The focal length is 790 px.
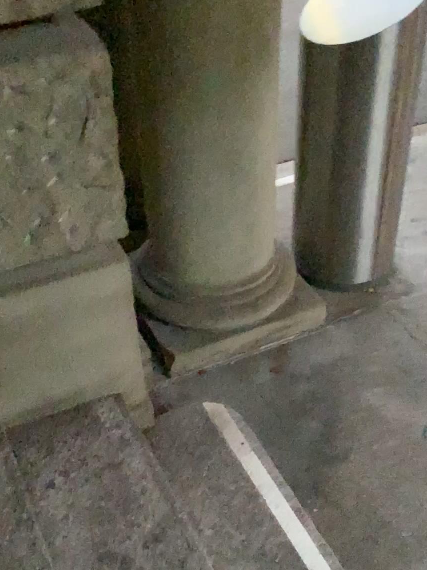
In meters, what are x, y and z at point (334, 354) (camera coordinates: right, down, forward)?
(0.40, 0.23, 2.61)

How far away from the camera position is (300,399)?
2.45 metres

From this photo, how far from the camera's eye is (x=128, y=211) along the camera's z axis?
2437 mm

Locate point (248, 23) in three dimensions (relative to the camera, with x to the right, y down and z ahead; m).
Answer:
(0.09, -0.68, 2.08)

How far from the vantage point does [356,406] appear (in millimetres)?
2423

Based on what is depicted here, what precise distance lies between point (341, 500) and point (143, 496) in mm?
628

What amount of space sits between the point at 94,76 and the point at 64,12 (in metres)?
0.12

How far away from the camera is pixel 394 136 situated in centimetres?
255

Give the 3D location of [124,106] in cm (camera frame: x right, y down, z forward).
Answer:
(-26, -53, 237)

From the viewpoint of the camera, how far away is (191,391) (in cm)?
244

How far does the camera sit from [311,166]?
8.38ft

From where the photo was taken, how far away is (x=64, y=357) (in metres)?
1.90

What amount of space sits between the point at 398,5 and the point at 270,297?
3.14ft

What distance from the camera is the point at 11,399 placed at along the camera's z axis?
190 cm

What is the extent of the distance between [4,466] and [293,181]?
1.38 metres

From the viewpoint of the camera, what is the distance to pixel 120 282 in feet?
6.13
